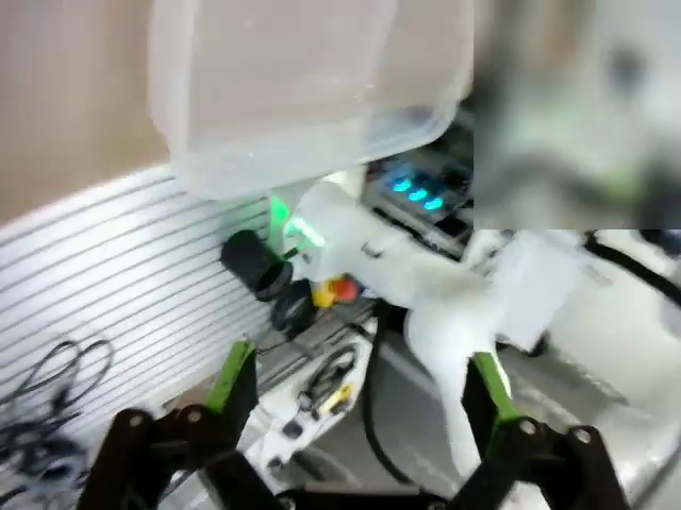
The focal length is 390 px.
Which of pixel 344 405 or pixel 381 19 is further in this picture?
pixel 344 405

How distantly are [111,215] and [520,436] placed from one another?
0.502 m

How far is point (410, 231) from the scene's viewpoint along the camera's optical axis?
6.373 feet

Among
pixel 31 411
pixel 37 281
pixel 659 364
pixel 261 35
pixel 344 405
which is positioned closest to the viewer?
pixel 261 35

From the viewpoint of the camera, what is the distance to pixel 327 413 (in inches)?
47.65

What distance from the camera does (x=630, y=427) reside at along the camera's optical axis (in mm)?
2346

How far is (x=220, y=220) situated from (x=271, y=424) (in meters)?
0.578

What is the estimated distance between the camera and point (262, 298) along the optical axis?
24.66 inches

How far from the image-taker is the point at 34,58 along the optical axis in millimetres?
173

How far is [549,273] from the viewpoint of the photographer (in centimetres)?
142.2

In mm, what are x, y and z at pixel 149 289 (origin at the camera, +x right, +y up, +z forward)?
(-298, -45, 551)

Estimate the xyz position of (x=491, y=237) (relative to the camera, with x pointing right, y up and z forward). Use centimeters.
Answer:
(62.9, 9.6, 153.1)

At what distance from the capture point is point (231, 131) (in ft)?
1.130

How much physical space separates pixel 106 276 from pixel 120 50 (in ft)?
1.162

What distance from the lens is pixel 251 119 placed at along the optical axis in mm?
356

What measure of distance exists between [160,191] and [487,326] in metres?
0.496

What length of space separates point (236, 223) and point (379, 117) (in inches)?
11.97

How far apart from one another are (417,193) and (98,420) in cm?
201.2

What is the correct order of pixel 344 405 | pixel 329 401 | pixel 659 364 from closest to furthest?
pixel 329 401, pixel 344 405, pixel 659 364

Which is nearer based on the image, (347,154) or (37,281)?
(347,154)

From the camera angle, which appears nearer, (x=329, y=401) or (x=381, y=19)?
(x=381, y=19)

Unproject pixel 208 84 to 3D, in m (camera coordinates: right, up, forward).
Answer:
(-0.115, 0.153, 0.298)

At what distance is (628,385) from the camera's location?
2.593 meters
